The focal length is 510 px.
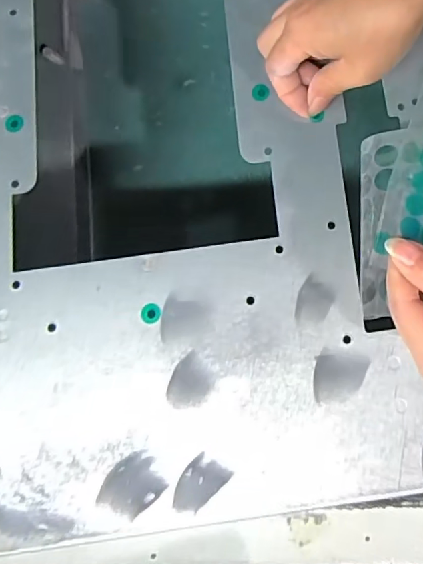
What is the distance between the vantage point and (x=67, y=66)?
1.534ft

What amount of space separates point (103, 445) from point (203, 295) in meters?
0.099

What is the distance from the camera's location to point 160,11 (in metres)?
0.470

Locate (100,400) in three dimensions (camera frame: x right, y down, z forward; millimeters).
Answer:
(-61, 63, 341)

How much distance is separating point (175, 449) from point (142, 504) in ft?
0.104

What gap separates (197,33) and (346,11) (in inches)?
10.35

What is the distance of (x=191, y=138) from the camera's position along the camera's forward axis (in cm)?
46.4

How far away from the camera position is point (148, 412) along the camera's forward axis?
336mm

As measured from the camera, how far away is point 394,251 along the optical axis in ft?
0.810

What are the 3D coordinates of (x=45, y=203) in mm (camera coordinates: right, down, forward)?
(-137, -72, 464)

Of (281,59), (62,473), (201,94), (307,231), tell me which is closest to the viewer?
(281,59)

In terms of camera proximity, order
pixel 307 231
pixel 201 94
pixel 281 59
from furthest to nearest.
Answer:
pixel 201 94 > pixel 307 231 > pixel 281 59

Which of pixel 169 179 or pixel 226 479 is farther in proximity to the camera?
pixel 169 179

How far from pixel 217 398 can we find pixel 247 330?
0.137 ft

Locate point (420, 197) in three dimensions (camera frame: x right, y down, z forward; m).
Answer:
(0.111, -0.045, 0.254)

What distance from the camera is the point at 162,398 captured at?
0.335 meters

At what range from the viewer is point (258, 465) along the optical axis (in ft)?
1.062

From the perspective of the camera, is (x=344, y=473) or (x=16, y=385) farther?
(x=16, y=385)

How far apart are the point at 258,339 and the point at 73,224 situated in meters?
0.225

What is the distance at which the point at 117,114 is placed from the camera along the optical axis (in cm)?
47.7

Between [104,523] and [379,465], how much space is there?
0.514ft

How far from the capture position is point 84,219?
47.2cm

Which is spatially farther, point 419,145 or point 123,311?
point 123,311
